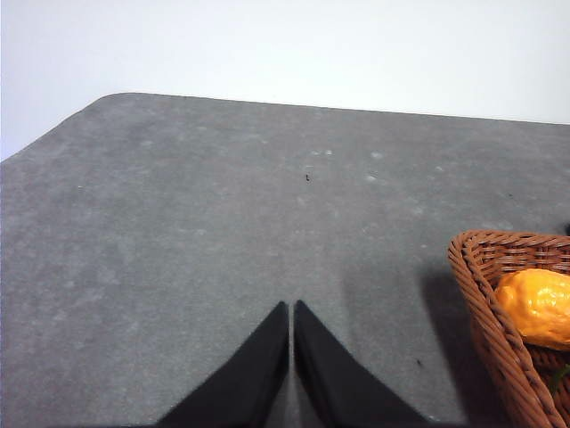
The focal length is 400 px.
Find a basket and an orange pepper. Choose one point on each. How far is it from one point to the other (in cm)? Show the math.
Basket: pixel (521, 369), depth ≈ 18.8 cm
Orange pepper: pixel (533, 294), depth ≈ 24.5 cm
Offset across the image ≈ 4.5 cm
Depth offset = 24.5 − 18.8 = 5.7 cm
Total distance = √(offset across the image² + depth offset²) = √(4.5² + 5.7²) = 7.3 cm
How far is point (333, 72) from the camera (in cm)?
70.2
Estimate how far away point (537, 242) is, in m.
0.285
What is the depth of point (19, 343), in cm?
25.7
